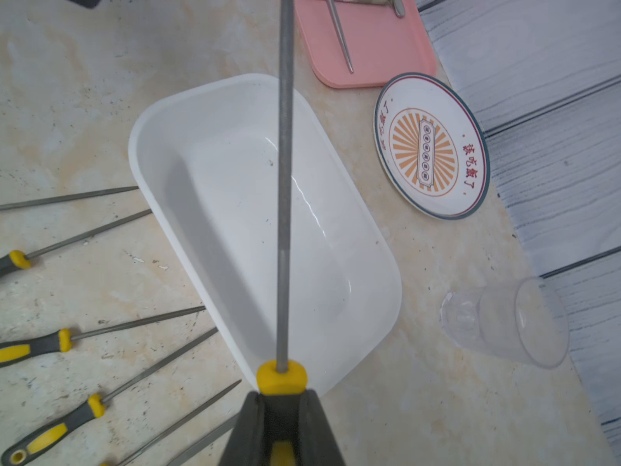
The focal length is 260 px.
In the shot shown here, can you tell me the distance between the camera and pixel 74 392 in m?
0.178

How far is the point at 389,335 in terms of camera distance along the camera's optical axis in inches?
11.96

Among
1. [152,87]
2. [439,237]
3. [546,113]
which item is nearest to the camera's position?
[152,87]

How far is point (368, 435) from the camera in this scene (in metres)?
0.269

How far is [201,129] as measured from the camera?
0.792 ft

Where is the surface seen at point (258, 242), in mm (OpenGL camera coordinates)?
(-54, -9, -260)

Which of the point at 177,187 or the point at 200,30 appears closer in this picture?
the point at 177,187

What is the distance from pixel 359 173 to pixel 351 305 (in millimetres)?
151

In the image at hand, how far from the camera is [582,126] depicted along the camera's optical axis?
0.379 meters

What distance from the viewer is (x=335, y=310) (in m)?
0.273

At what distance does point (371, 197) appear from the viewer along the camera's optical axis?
1.094ft

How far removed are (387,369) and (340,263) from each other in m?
0.122

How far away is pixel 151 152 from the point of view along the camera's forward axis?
0.198 meters

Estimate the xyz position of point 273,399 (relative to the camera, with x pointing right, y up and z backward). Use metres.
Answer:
(-0.012, -0.051, -0.083)

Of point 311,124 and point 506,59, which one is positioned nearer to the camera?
point 311,124

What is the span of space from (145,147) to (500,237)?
46.0 cm

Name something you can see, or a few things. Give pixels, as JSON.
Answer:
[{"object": "box", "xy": [164, 202]}]

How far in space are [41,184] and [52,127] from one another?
50mm
